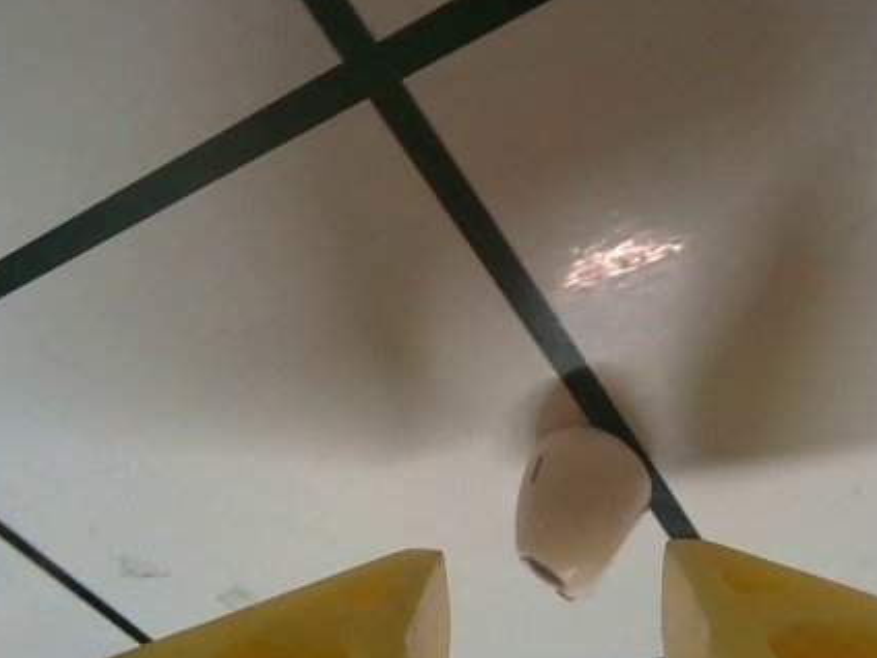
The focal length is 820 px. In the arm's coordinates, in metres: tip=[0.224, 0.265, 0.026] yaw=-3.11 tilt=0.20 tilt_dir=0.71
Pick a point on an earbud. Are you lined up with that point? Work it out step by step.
Earbud: at (584, 495)
Spot straight below the gripper: (553, 589)
Offset right in the image ≈ 0.002 m
Offset up in the image ≈ 0.009 m
Image right, in the arm's axes = (cos(yaw), sin(yaw)) = (cos(-3.11), sin(-3.11)) = (-1.000, -0.032)
Image up, in the arm's axes = (-sin(yaw), cos(yaw)) = (0.032, -1.000)
Move = offset right × image right + offset up × image up = 0.002 × (-1.000, -0.032) + 0.009 × (0.032, -1.000) = (-0.002, -0.009) m
Goal = tip + move = (0.224, 0.265) + (-0.002, -0.009) = (0.222, 0.256) m
Length of the move = √((-0.002)² + (-0.009)²) = 0.009 m
Lined up (within 0.02 m)? 0.009 < 0.02, so yes
